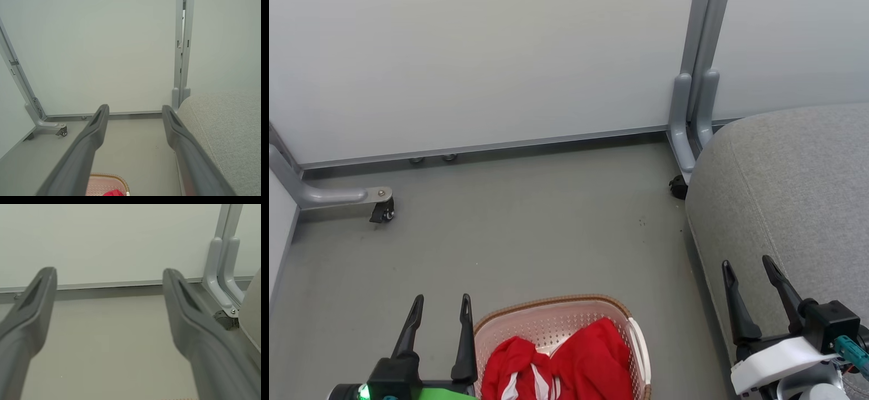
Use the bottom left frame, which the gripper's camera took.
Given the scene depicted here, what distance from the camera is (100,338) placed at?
803mm

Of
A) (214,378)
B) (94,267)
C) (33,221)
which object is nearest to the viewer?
(214,378)

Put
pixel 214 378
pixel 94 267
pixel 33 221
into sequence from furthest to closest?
1. pixel 94 267
2. pixel 33 221
3. pixel 214 378

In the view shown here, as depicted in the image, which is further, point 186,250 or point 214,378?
point 186,250

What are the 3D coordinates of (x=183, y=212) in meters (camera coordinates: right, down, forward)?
(0.167, -0.279, 0.809)

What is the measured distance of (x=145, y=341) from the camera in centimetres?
80.9

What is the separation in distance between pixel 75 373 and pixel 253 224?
73.3 cm

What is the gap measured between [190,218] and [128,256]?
0.229 meters

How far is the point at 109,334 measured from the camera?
82.1cm

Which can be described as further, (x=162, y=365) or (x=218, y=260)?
(x=218, y=260)

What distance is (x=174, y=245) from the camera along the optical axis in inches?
34.29

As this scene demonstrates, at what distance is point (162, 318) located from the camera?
0.898 meters

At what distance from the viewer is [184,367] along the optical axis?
2.453 feet

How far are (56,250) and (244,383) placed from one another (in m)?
0.787

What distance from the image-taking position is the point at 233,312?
2.799 feet

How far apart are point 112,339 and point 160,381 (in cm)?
18.5

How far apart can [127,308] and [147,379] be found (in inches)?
11.34

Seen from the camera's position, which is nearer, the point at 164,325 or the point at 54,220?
the point at 54,220

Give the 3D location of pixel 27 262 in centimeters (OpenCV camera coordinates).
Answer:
(-32.4, -12.3, 79.0)

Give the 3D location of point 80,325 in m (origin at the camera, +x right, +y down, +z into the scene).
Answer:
(-0.161, 0.073, 0.840)

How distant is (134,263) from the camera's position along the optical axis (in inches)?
34.59

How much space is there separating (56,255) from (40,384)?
375 millimetres

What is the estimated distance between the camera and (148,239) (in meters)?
0.838
